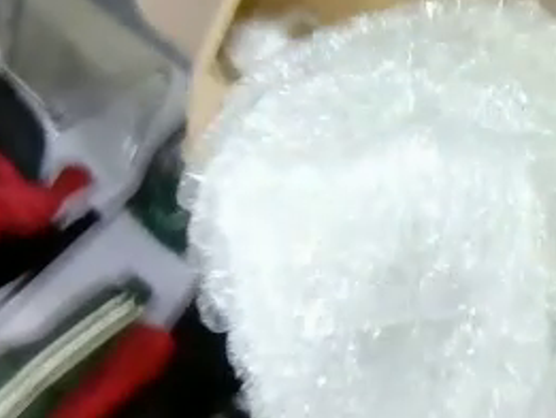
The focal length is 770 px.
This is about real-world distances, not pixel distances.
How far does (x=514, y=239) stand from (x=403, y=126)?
0.021 m

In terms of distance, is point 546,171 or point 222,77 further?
point 222,77

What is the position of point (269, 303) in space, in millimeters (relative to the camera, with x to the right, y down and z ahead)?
(-1, 14, 112)

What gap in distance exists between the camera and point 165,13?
79.4 cm

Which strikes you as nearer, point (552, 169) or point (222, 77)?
point (552, 169)

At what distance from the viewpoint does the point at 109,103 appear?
225.1 cm

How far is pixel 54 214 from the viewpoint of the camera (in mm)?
2108

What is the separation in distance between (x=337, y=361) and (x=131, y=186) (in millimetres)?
2043

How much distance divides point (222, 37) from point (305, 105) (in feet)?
1.891

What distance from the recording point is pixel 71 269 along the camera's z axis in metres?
2.643

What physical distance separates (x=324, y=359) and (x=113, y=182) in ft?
7.747

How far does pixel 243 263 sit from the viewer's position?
0.112m

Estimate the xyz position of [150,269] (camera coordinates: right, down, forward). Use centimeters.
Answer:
(-44.0, 20.6, 262.6)

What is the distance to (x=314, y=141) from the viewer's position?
107 mm

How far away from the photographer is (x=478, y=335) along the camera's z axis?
4.06 inches

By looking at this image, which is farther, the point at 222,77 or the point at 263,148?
the point at 222,77

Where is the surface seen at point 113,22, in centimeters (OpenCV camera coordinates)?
(-47.3, -51.3, 211.5)

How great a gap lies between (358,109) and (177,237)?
203.4 cm

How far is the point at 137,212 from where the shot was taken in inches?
84.55

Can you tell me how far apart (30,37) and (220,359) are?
1222 mm

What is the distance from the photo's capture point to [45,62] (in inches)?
92.73
